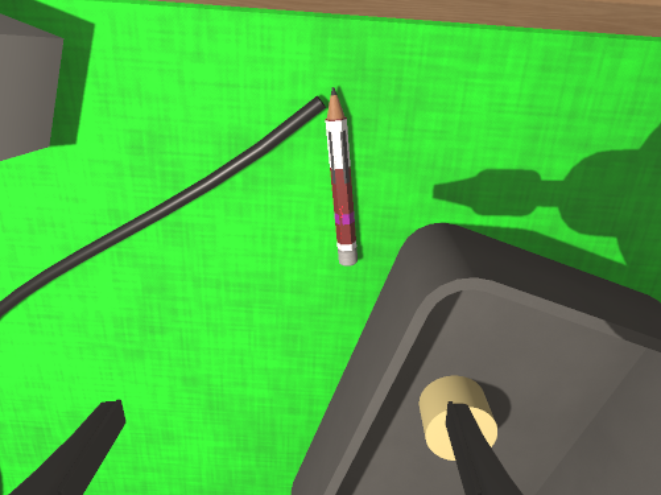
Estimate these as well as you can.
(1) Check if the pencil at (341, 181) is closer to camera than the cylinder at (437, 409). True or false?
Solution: true
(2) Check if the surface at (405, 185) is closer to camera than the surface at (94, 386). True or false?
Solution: true
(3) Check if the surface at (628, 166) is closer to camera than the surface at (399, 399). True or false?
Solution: true
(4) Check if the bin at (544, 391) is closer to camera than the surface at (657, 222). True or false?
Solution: false
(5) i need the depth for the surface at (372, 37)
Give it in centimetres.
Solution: 20.0cm
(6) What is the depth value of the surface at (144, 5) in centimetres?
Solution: 19.9cm
